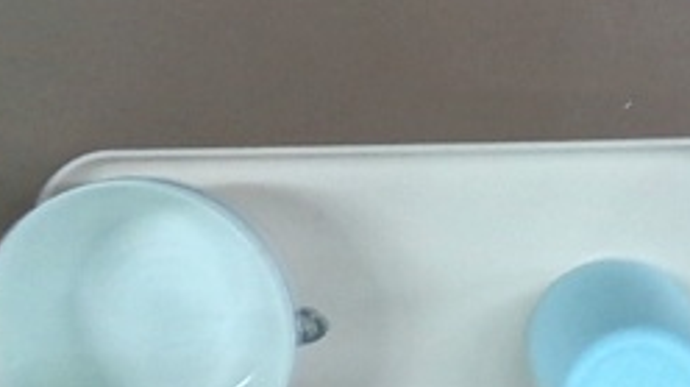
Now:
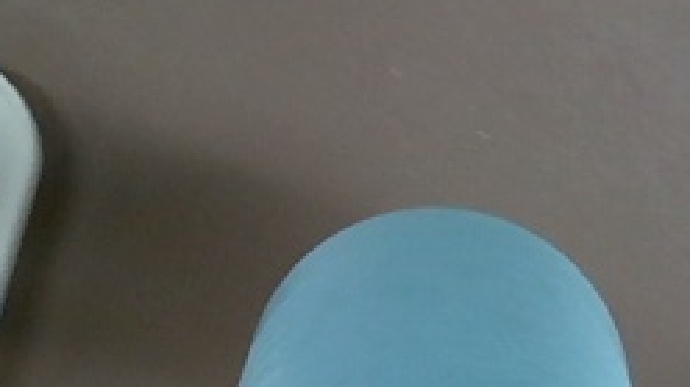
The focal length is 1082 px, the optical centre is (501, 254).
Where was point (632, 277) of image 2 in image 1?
out of view
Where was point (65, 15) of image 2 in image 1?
out of view
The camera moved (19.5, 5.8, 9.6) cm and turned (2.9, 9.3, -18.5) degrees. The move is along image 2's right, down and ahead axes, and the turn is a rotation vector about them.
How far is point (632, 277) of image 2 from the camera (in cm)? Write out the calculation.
In image 1: out of view, so can't triangulate
Depth ~ 41.3 cm
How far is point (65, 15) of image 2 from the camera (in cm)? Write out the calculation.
In image 1: out of view, so can't triangulate
Depth ~ 37.1 cm
